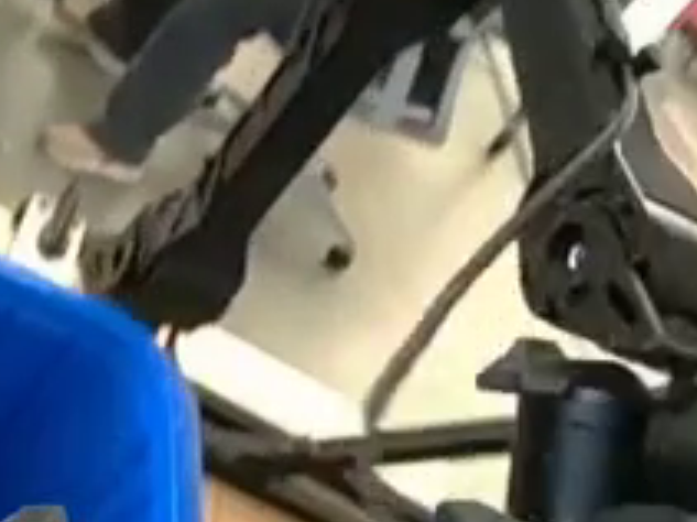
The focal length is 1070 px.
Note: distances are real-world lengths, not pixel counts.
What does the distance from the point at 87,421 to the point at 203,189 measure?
25.1cm

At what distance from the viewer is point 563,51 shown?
1.585ft

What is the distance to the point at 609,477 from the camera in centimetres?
39.2

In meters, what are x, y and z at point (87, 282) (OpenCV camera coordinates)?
(-0.195, 0.016, 0.778)

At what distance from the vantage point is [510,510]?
0.42 metres

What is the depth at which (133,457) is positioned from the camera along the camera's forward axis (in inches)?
17.43

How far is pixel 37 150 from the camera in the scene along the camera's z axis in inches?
101.89

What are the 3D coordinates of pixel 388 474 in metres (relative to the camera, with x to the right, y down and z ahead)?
(0.029, 0.176, 0.886)

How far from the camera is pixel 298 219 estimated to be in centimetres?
313.6

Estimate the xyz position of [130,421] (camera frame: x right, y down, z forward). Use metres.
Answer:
(-0.096, 0.070, 0.457)

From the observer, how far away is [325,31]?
628 mm

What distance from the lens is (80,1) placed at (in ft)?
10.52

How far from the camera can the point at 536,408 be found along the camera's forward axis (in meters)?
0.41
